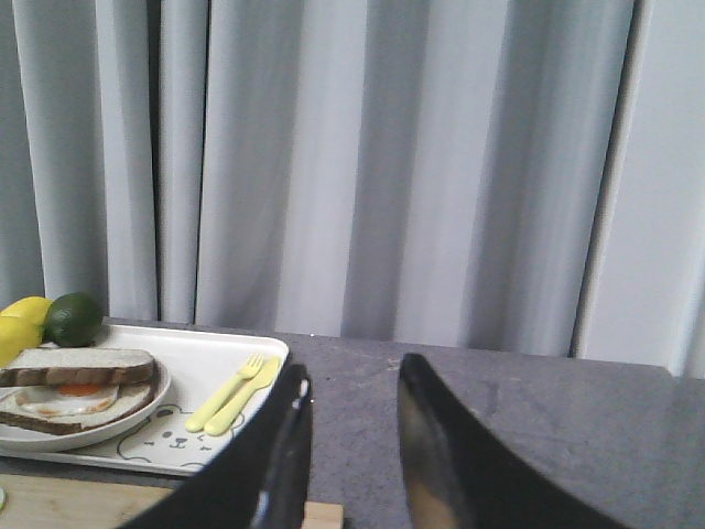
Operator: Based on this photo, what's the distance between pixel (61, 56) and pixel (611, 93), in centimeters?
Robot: 71.0 centimeters.
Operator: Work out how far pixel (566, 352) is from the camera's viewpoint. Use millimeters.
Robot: 778 millimeters.
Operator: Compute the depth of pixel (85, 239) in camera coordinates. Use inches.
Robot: 32.3 inches.
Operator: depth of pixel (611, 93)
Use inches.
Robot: 26.3 inches.
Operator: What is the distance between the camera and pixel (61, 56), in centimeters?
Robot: 72.9 centimeters.
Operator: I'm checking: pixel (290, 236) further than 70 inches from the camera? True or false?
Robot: False.
